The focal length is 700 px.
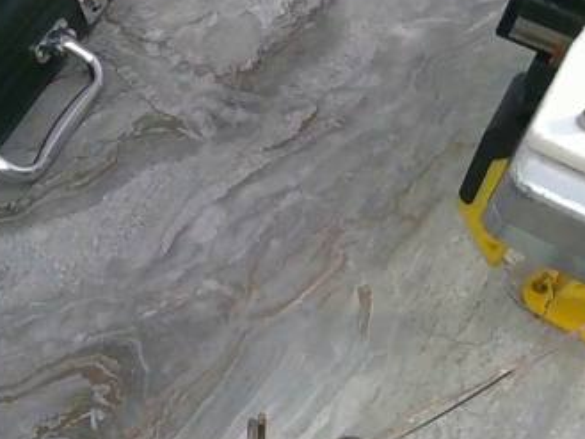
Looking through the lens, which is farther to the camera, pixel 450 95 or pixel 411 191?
pixel 450 95

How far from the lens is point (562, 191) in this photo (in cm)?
16.1

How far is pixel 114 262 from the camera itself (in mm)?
338

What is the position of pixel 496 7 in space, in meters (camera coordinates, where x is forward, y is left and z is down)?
(0.417, -0.117, -0.121)

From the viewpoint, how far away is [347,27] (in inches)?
16.91

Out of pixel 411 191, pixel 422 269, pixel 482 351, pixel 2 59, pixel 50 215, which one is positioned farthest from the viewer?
pixel 2 59

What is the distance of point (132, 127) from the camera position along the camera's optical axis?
403 mm

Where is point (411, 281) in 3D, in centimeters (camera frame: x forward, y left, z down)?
(30.4, -5.1, 2.7)

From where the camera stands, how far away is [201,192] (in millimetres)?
359

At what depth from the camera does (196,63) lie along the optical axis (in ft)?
1.419

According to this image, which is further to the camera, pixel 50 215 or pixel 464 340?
pixel 50 215

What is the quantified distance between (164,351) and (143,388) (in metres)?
0.019

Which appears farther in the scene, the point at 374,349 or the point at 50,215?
the point at 50,215

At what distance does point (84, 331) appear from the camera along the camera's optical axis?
31.4cm

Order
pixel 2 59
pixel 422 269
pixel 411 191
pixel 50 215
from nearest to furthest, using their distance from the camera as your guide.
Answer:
1. pixel 422 269
2. pixel 411 191
3. pixel 50 215
4. pixel 2 59

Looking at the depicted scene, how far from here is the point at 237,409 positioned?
277mm

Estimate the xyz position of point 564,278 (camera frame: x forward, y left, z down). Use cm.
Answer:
(27.4, -10.4, 2.3)

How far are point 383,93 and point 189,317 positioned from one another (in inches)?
6.49

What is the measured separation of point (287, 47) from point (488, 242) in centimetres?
21.0

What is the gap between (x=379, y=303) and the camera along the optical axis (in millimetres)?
300

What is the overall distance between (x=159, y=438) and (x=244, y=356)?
0.049m

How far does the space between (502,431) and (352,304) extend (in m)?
0.079

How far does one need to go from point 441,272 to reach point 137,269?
5.58 inches
